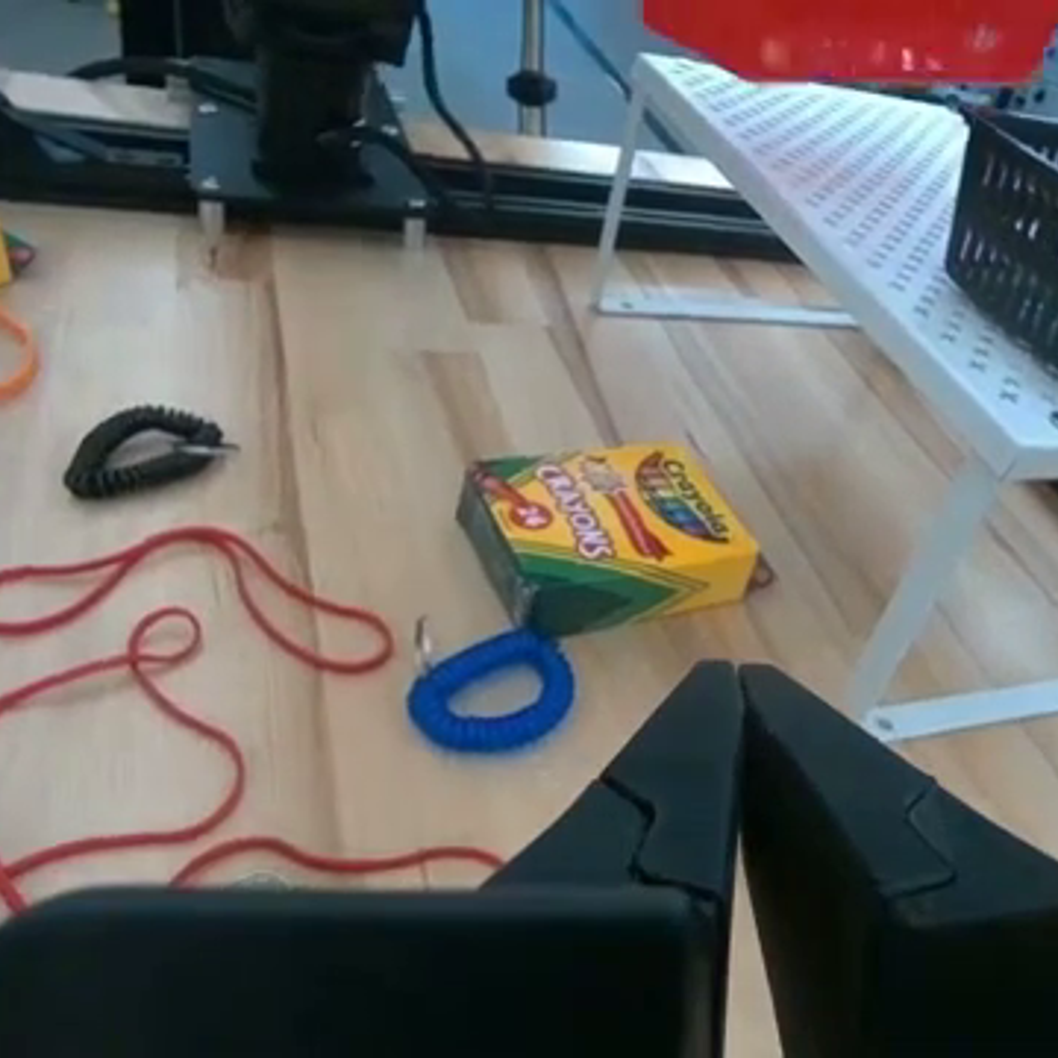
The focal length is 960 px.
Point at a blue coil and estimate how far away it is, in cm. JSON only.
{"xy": [506, 733], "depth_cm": 30.4}
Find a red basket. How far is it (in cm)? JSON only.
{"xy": [997, 54], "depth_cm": 41.4}
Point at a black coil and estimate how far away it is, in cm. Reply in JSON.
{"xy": [95, 480], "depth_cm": 34.1}
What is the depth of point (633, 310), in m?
0.553
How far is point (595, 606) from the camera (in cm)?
34.7
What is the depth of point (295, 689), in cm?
30.4
